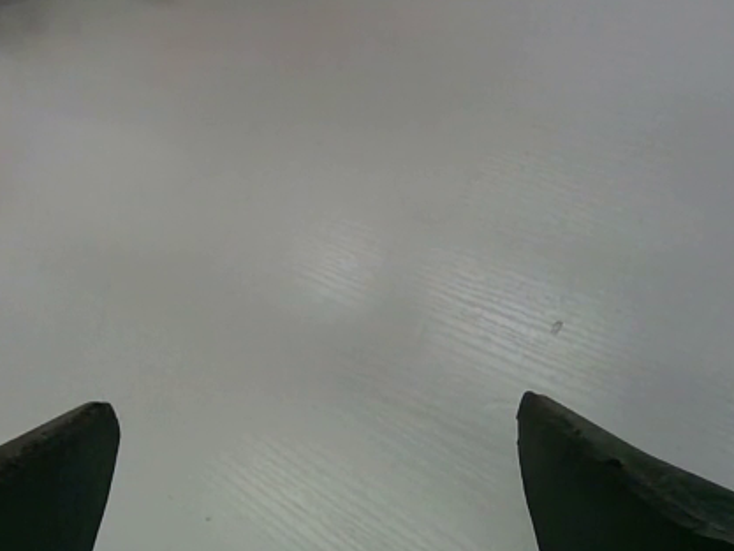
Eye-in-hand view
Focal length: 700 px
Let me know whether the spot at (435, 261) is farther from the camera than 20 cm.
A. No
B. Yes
B. Yes
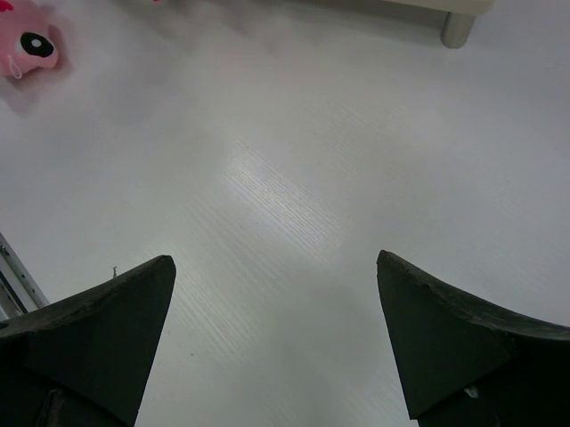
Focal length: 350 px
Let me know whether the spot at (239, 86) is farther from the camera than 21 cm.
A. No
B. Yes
B. Yes
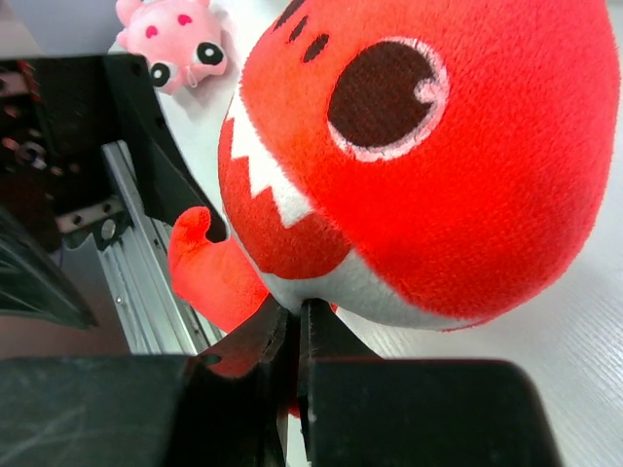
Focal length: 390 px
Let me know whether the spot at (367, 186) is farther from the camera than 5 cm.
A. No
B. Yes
B. Yes
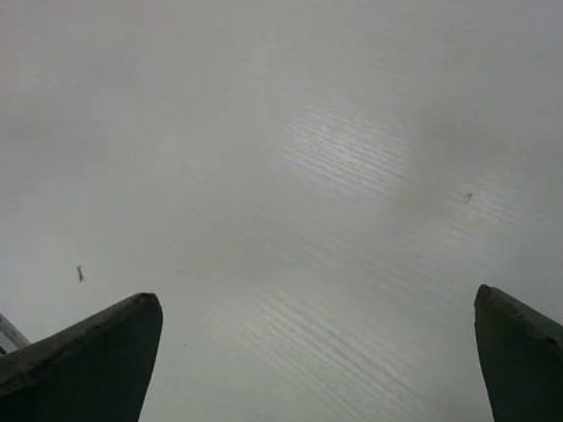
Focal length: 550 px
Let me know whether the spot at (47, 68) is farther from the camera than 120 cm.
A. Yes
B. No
B. No
